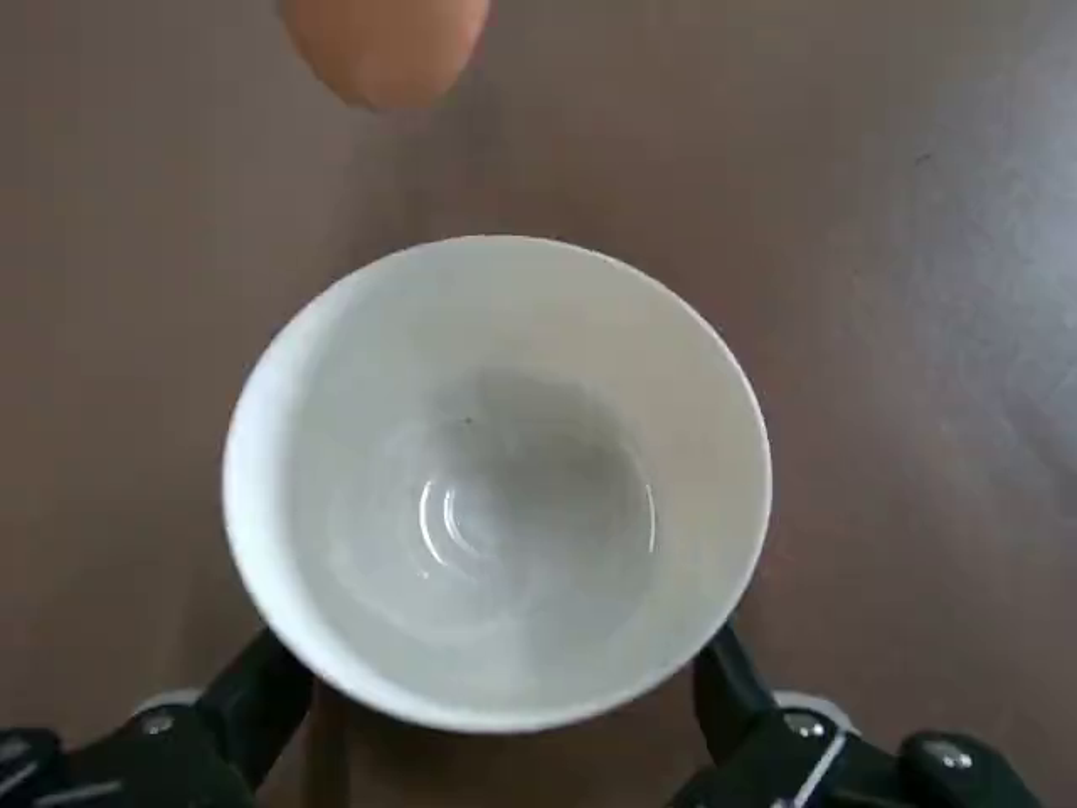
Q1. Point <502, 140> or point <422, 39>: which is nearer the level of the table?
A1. Point <502, 140>.

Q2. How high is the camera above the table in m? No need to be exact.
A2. 0.18 m.

